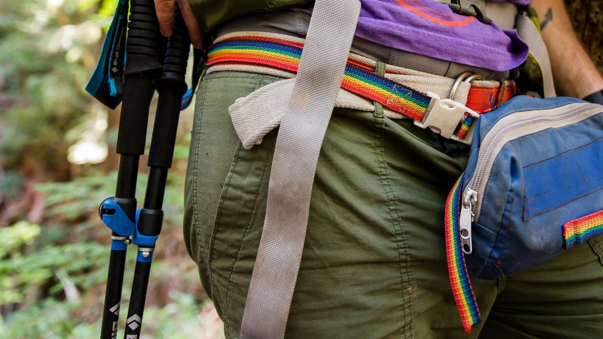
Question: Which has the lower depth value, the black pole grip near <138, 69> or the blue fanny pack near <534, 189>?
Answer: The blue fanny pack

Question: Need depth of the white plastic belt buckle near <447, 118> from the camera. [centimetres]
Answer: Around 52.0 centimetres

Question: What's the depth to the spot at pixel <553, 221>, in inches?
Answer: Around 19.2 inches

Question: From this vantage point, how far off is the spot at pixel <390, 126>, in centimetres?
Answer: Around 50.3 centimetres

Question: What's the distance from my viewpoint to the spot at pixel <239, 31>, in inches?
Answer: Around 21.0 inches

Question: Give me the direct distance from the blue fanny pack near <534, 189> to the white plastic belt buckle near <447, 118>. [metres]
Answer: Around 0.096 metres

